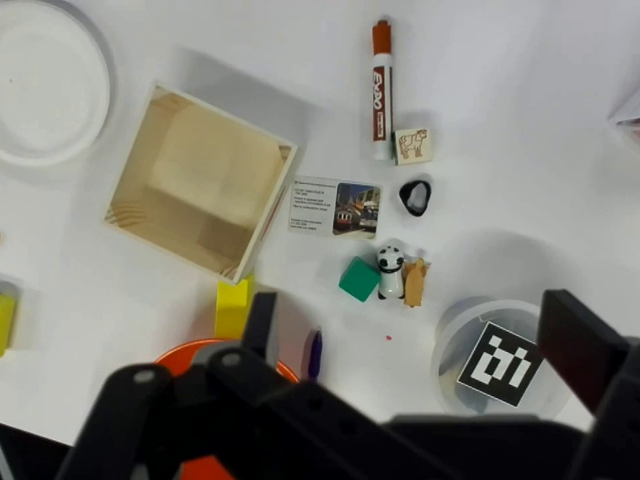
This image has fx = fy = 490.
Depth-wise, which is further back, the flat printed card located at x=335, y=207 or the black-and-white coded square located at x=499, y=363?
That's the flat printed card.
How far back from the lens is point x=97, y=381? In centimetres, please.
Point x=97, y=381 sits about 52.2 cm away.
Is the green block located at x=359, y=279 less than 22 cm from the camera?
no
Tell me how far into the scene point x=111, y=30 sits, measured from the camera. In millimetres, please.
Depth: 462 mm.
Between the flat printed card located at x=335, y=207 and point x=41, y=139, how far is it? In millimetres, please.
Estimated: 295 mm.
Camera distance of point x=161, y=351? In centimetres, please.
The camera is 51.2 cm from point x=161, y=351.
